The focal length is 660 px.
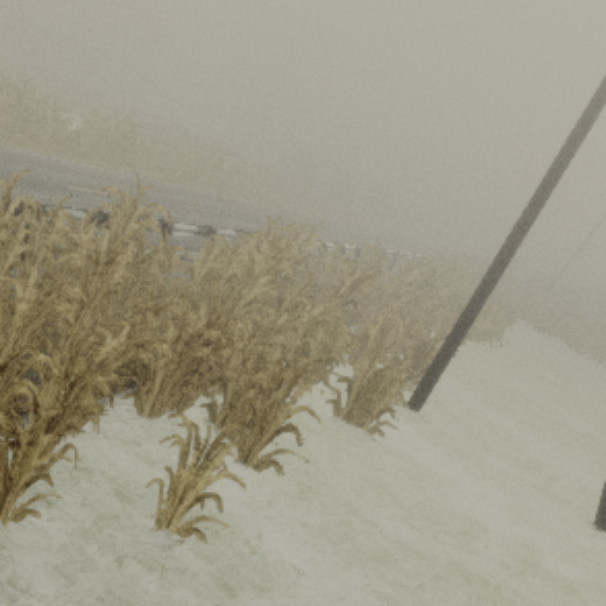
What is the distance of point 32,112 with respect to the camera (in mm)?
23792

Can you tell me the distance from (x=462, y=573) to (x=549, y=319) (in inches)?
1210

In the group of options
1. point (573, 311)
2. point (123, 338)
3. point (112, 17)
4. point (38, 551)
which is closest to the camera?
point (38, 551)

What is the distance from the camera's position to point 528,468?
15.1 meters

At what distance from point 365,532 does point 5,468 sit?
16.8 ft

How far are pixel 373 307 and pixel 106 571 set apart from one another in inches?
547

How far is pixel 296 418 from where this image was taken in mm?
11179

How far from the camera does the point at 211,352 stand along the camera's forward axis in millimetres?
8172

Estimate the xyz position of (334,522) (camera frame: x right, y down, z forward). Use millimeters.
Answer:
(355, 2839, 8451)

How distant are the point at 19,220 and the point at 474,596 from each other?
7341 millimetres

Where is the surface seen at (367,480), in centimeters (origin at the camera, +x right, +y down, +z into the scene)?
(92, 275, 1017)

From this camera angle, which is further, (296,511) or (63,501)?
(296,511)

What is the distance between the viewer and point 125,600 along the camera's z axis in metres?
5.38

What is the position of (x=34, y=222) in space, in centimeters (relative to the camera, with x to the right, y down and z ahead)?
(-338, -100, 796)

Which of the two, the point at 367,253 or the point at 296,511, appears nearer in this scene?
the point at 296,511

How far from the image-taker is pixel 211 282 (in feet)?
40.3

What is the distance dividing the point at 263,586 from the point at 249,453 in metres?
1.81

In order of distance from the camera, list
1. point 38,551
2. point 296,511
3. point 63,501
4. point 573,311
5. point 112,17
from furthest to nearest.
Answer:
point 112,17, point 573,311, point 296,511, point 63,501, point 38,551

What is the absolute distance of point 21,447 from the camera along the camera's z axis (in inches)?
198

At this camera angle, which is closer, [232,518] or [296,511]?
[232,518]
